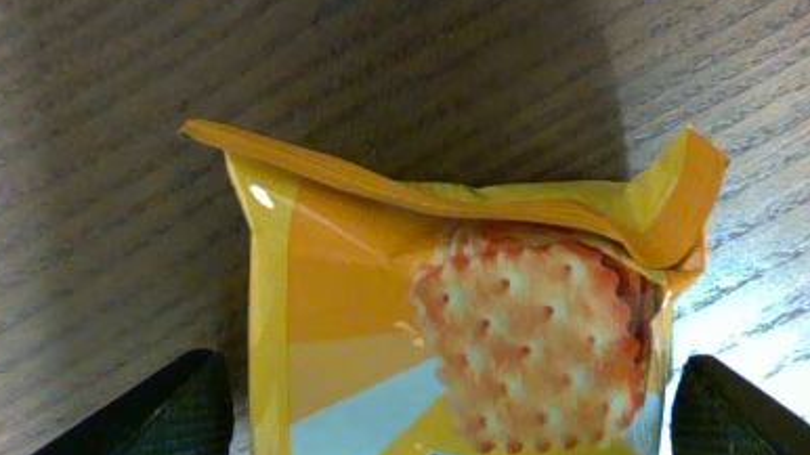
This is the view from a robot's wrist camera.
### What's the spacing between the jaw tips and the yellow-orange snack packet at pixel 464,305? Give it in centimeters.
around 2.8 cm

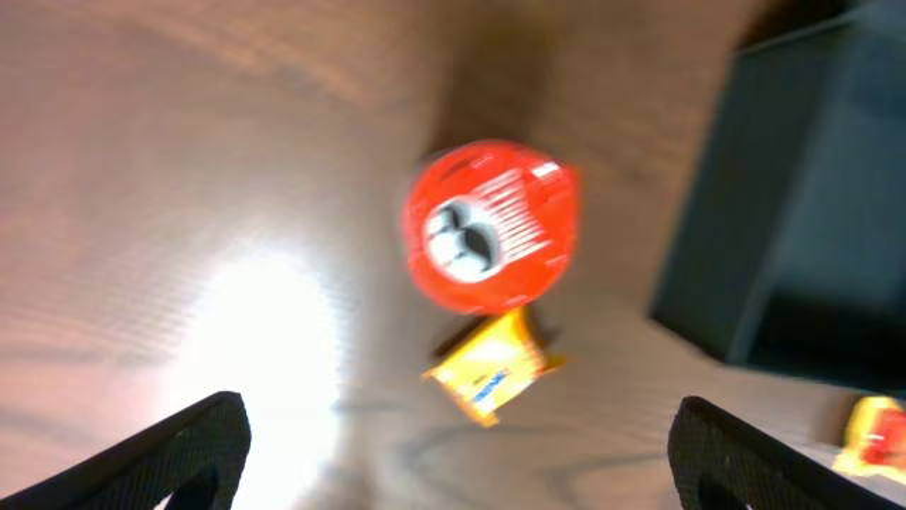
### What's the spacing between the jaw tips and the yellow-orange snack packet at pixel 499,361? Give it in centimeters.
around 19.1 cm

